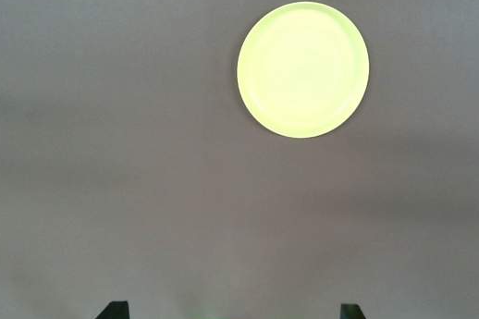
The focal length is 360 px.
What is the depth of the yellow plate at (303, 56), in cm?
49.6
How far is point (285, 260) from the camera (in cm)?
64.1
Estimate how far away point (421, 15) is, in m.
0.484
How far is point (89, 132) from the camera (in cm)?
56.1
